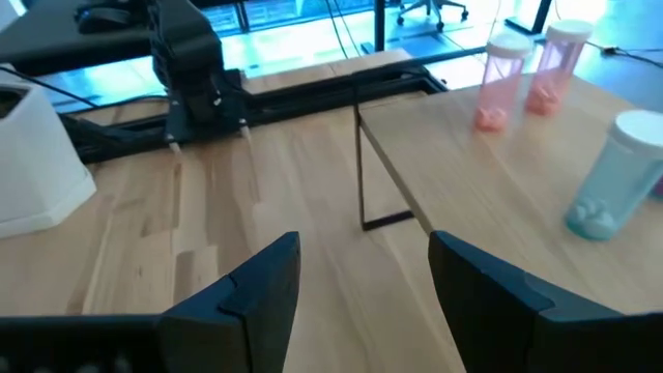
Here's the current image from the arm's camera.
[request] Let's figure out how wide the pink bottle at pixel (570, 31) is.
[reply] about 2.3 cm
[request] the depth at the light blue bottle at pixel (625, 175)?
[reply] about 14.3 cm
